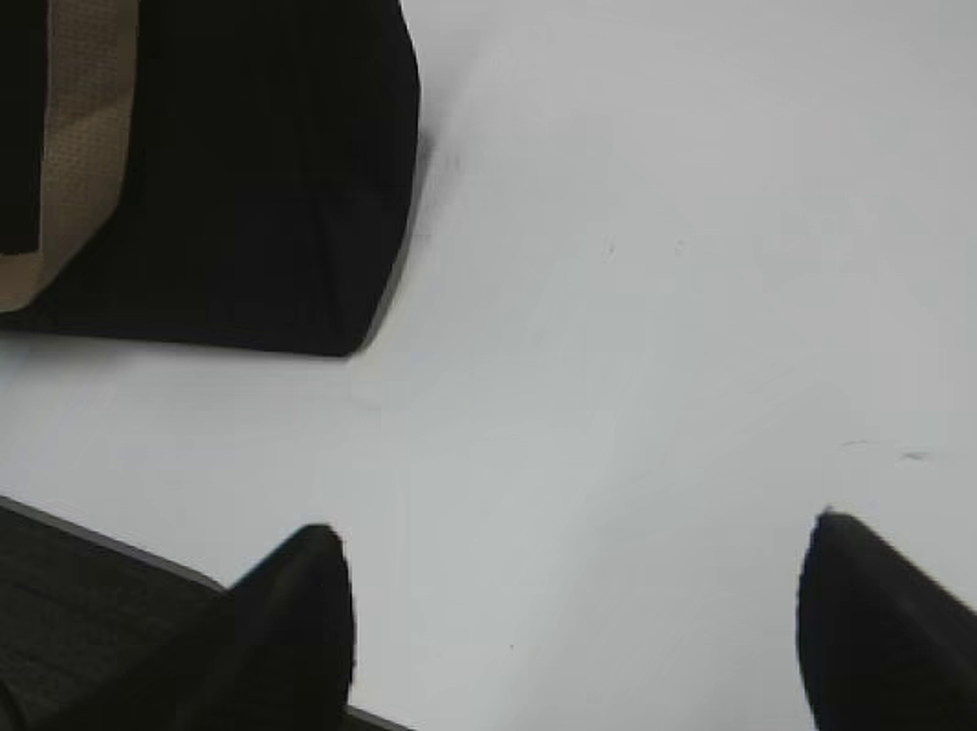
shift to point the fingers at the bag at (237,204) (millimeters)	left: 117 and up: 7
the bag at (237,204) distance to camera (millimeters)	317
